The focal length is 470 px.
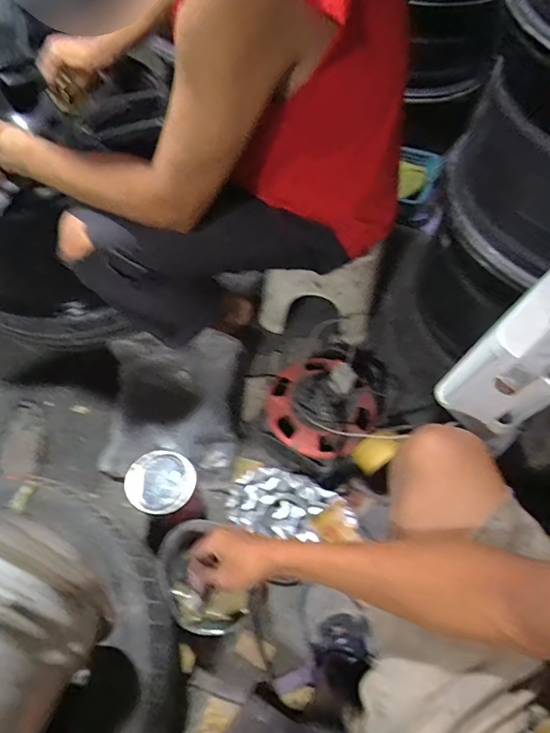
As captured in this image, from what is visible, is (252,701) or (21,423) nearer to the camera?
(252,701)

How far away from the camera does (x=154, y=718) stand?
1.893 ft

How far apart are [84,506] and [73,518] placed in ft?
0.071

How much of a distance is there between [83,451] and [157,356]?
233 mm

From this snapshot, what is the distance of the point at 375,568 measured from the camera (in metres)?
0.454

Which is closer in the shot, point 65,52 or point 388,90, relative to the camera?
point 388,90

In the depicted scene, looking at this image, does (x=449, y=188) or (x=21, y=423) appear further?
(x=21, y=423)

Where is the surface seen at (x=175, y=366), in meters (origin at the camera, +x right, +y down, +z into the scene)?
(-0.186, -0.001, 0.871)

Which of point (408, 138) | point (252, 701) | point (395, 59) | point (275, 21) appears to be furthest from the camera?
point (408, 138)

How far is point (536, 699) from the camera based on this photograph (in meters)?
0.405

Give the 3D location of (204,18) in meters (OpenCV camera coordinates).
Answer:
(-0.065, -0.322, 0.434)

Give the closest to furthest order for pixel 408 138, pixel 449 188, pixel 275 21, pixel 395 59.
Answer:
pixel 275 21
pixel 395 59
pixel 449 188
pixel 408 138

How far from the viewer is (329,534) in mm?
780

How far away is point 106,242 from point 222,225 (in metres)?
0.193

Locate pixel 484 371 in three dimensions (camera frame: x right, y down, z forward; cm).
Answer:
(24.0, 0.6, 53.5)

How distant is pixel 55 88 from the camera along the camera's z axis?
84.7 cm

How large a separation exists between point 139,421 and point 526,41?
31.60 inches

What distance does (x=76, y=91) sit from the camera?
86.3 cm

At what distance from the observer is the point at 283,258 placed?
2.536ft

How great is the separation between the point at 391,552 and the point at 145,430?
530 mm

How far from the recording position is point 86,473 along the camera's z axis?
87.4 cm

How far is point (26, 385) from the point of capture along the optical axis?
38.44 inches

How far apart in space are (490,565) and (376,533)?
17.44 inches
